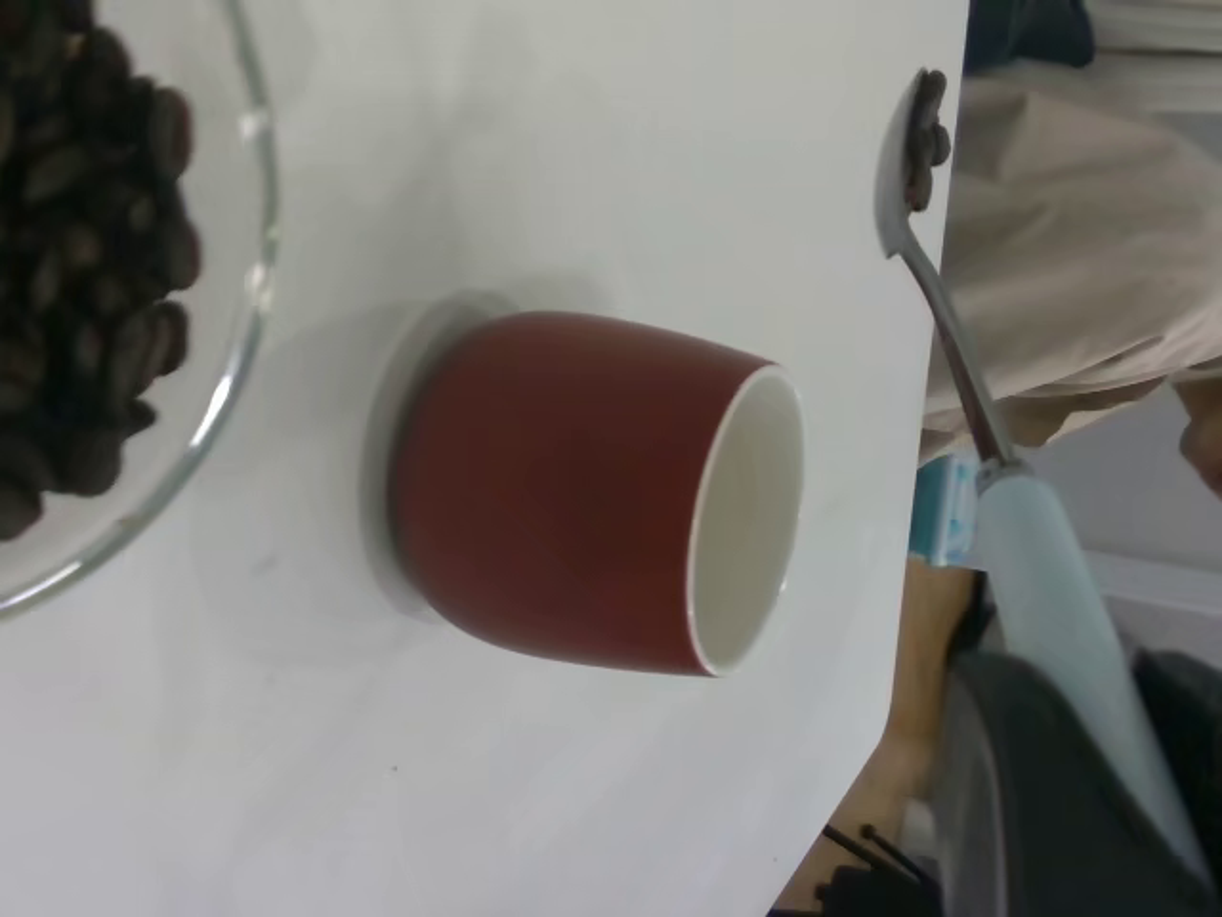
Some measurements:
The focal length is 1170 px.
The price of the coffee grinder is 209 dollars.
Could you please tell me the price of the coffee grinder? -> The coffee grinder's price is 209 dollars.
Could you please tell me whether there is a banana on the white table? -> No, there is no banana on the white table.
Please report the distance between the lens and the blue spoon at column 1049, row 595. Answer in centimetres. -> 12.0 cm
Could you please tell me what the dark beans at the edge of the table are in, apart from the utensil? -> A clear glass bowl
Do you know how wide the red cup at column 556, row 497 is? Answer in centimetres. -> 11.6 cm
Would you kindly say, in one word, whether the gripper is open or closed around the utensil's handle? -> Closed
